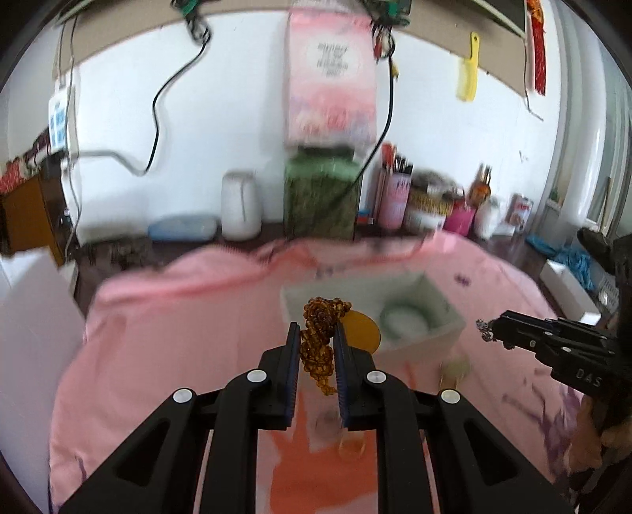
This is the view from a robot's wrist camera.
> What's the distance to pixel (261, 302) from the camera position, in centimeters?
Approx. 29.4 centimeters
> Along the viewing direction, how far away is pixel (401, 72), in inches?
Approx. 13.7 inches
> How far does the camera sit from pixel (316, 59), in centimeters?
Approx. 24.3 centimeters
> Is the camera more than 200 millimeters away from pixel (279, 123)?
Yes
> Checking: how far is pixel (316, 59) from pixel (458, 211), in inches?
Approx. 16.8 inches
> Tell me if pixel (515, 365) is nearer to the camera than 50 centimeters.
Yes
